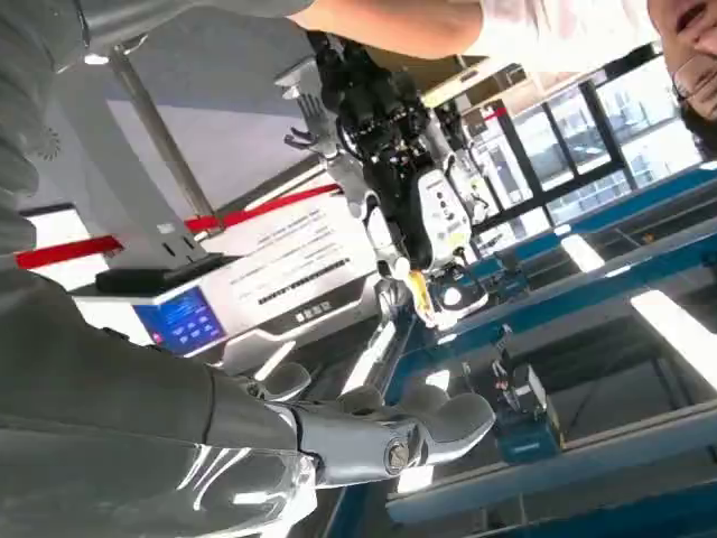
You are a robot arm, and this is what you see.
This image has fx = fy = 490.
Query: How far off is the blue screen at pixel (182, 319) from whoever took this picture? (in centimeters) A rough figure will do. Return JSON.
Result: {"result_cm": 868}
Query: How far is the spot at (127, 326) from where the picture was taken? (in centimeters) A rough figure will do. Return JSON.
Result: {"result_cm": 372}
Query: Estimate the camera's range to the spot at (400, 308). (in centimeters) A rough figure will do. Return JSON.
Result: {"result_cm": 554}
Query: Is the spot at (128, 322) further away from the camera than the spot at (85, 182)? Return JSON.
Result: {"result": true}
